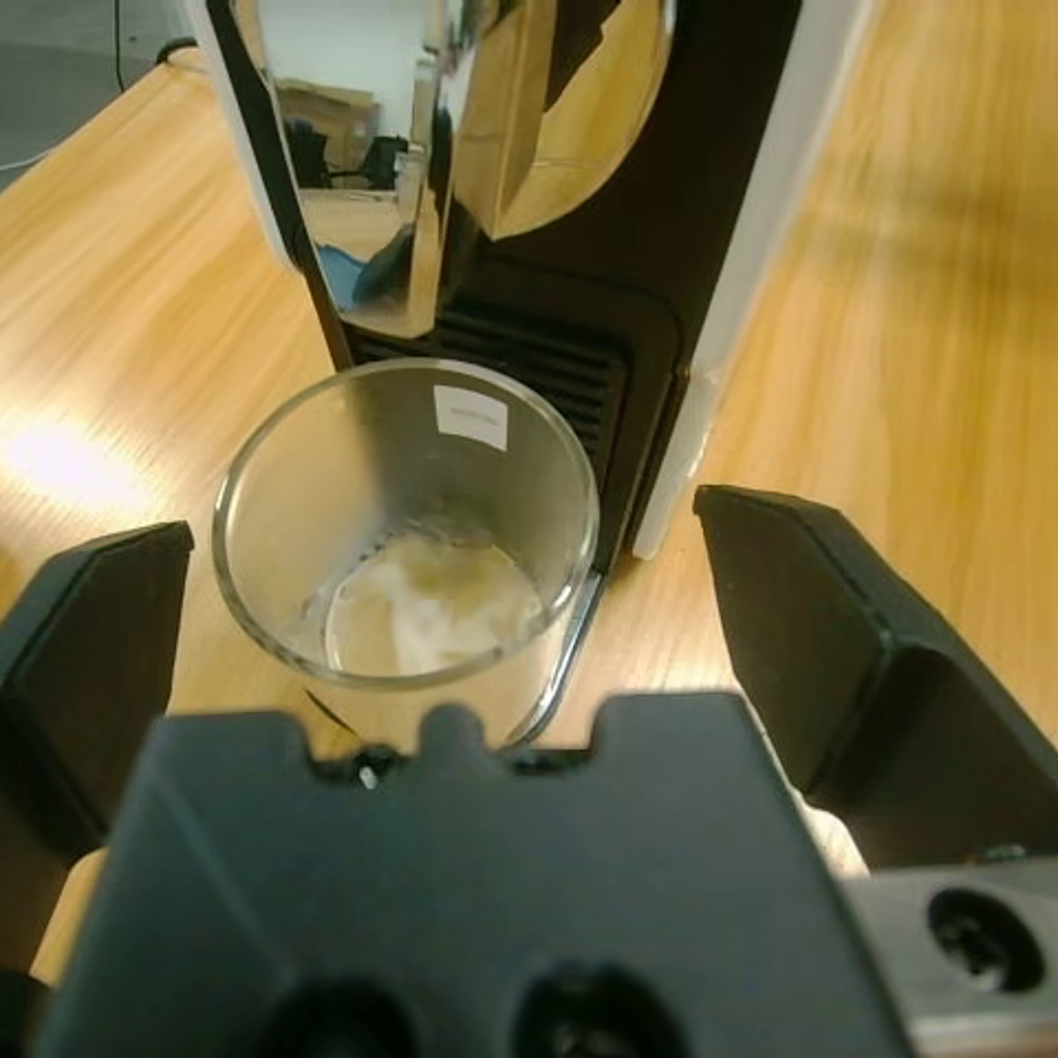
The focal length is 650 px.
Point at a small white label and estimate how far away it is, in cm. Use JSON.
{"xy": [468, 413], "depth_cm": 14.3}
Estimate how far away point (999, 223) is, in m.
0.304
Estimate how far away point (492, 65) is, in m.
0.078
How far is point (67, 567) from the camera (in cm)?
8.8
